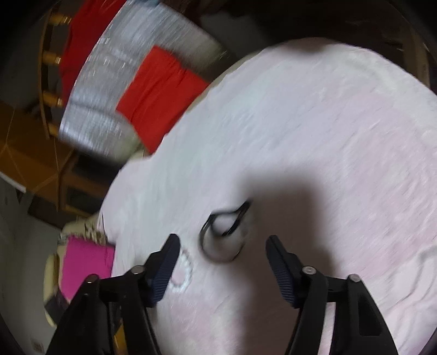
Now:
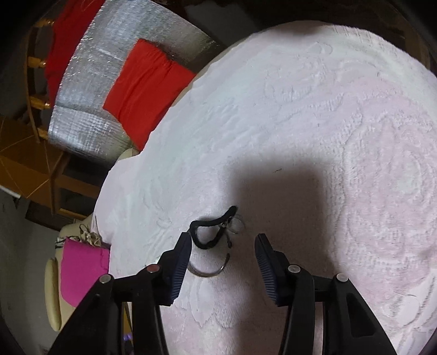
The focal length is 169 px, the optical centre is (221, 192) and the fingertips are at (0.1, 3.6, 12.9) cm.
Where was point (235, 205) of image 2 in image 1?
[248, 202]
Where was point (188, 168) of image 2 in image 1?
[204, 169]
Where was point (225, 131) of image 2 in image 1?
[240, 137]
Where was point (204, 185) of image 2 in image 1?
[220, 184]
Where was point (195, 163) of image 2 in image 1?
[212, 165]
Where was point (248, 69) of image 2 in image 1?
[262, 82]
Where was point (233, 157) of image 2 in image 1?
[247, 160]
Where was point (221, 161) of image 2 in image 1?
[236, 164]
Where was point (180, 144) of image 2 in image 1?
[197, 147]
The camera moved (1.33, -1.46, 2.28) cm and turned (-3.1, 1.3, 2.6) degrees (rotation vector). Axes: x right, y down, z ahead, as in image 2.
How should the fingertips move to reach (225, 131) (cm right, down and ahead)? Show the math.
Match in image 1: (240, 137)
Lens distortion: small
Corrected for the turn = (240, 137) rotated by (3.1, -1.3, -2.6) degrees = (234, 126)
Disparity in x = 234 - 225 = 9 px, too small to triangulate
Estimated depth: about 20.3 cm
Right of the camera: about 0.5 cm
Down from the camera: about -7.7 cm
From the fingertips = (right, down, depth) - fingertips = (0.5, -7.7, 20.3) - (0.1, 3.6, 12.9) = (0.4, -11.3, 7.4) cm
Would closing now pinch that exact spot? no
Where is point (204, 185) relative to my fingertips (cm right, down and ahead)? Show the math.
Match in image 1: (220, 184)
Lens distortion: small
Corrected for the turn = (220, 184) rotated by (3.1, -1.3, -2.6) degrees = (216, 175)
Disparity in x = 216 - 204 = 12 px
Pixels from centre = 216 - 221 = -5 px
Depth = (focal length * move right - pixels from centre * move ahead) / disparity = (169 * 1.33 - (-5) * 2.28) / 12 = (224.77 - (-11.4)) / 12 = 236.17 / 12 = 19.7 cm
Right of the camera = (x - centre x) * depth / focal length = (204 - 221) * 19.7 / 169 = -2.0 cm
Down from the camera = (y - centre y) * depth / focal length = (185 - 192) * 19.7 / 169 = -0.8 cm
From the fingertips = (right, down, depth) - fingertips = (-2.0, -0.8, 19.7) - (0.1, 3.6, 12.9) = (-2.1, -4.4, 6.8) cm
Would closing now pinch that exact spot? no
